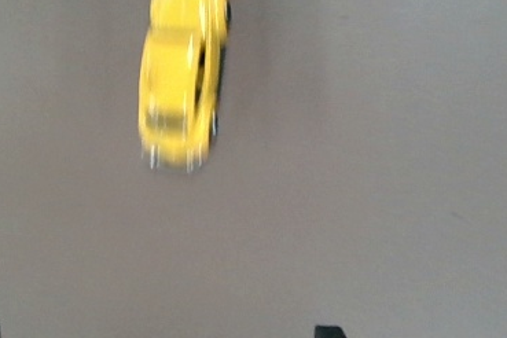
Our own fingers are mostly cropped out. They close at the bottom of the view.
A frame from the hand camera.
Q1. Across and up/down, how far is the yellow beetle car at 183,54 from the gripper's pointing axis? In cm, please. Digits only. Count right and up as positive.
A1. (0.5, 9.2)

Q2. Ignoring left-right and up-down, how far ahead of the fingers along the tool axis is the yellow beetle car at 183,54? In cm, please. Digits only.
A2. 14.0

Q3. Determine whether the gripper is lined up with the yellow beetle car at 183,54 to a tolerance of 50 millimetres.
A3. nope

